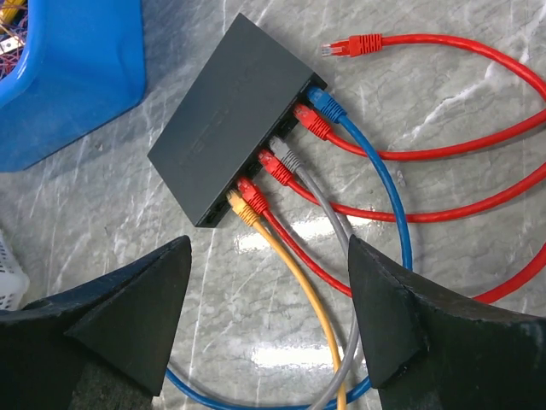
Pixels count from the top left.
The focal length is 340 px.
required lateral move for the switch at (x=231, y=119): left
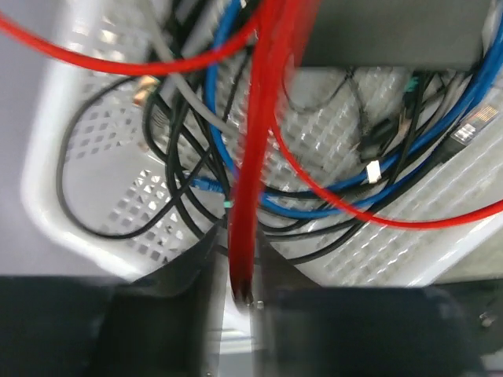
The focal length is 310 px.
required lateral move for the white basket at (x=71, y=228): left
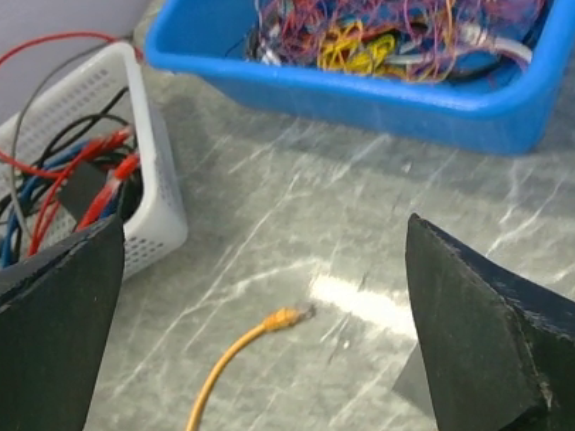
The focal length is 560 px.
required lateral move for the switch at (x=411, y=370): right
